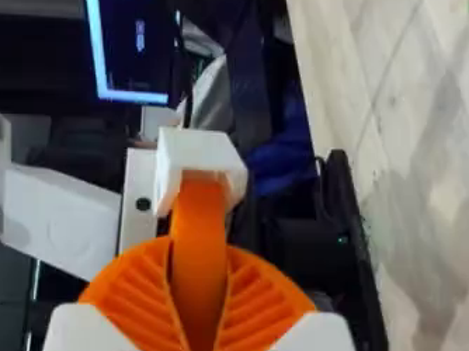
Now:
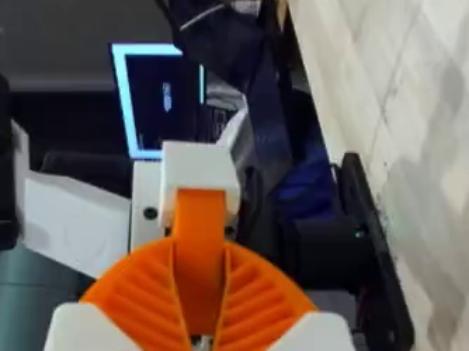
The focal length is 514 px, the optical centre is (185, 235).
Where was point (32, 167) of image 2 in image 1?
[15, 159]
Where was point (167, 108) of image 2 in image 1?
[140, 48]
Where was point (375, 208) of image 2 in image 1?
[359, 214]
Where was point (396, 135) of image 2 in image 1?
[388, 144]
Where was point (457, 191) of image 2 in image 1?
[446, 221]
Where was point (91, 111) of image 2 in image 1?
[58, 39]
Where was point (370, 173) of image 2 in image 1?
[356, 174]
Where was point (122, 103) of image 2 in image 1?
[92, 38]
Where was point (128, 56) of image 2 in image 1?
out of view
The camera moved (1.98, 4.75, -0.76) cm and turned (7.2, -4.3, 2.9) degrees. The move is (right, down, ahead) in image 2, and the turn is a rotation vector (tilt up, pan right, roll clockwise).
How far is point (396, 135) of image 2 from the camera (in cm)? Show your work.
Match in image 1: (388, 144)
Lens distortion: small
With the camera's turn undone = (388, 144) rotated by (-7.2, 4.3, -2.9) degrees = (427, 196)
Disparity in y = 196 - 135 = 61 px
Pixels from centre = 196 - 235 = -39 px
Depth = (focal length · move down - pixels from centre · move ahead) / disparity = (514 · 4.75 - (-39) · (-0.76)) / 61 = (2441.5 - 29.64) / 61 = 2411.86 / 61 = 39.5 cm
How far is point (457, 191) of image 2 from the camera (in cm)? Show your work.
Match in image 1: (446, 221)
Lens distortion: small
With the camera's turn undone = (446, 221) rotated by (-7.2, 4.3, -2.9) degrees = (498, 272)
Disparity in y = 272 - 191 = 81 px
Pixels from centre = 272 - 235 = 37 px
Depth = (focal length · move down - pixels from centre · move ahead) / disparity = (514 · 4.75 - 37 · (-0.76)) / 81 = (2441.5 - (-28.12)) / 81 = 2469.62 / 81 = 30.5 cm
